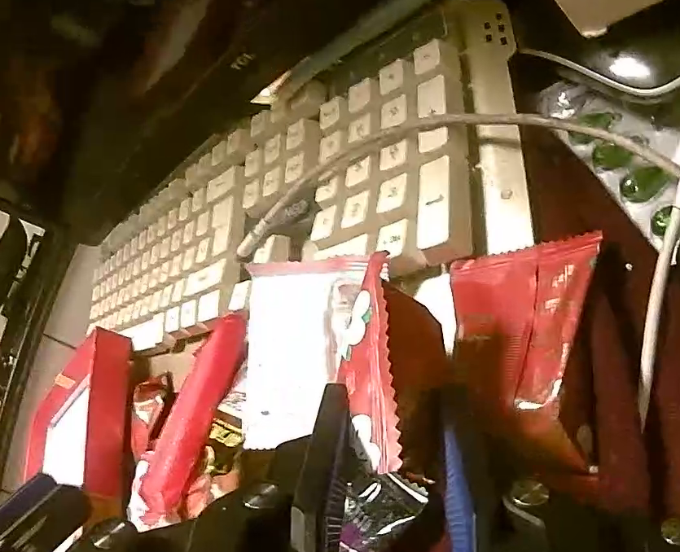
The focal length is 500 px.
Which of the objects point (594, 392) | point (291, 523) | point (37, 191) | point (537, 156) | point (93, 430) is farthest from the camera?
point (37, 191)

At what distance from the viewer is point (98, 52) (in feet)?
0.831

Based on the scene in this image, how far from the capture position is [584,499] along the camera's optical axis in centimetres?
9.9

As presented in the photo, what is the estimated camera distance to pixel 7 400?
93.0 cm

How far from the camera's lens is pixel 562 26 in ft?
0.468

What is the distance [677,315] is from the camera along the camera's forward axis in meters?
0.098

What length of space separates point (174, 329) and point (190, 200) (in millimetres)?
84

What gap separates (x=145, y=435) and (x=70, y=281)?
992 millimetres

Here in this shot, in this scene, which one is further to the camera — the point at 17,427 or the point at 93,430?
the point at 17,427

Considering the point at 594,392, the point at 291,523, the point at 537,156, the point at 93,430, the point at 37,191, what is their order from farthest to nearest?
the point at 37,191, the point at 93,430, the point at 537,156, the point at 594,392, the point at 291,523

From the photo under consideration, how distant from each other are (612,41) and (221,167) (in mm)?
234

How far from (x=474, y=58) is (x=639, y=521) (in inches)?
6.37

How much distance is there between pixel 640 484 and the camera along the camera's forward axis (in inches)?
3.54

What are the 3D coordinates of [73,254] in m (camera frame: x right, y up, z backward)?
(-0.657, 0.051, -1.119)

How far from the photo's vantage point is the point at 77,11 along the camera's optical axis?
0.733 ft

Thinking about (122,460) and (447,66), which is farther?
(122,460)

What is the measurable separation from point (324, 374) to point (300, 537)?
84 millimetres

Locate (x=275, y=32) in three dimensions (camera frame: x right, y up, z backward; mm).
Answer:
(-35, 125, -239)

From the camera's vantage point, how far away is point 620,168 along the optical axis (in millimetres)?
124

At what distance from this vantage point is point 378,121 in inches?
7.60

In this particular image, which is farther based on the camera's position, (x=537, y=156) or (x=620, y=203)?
(x=537, y=156)

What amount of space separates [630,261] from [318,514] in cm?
9.5

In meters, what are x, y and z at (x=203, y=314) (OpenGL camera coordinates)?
(-0.074, -0.021, -0.266)
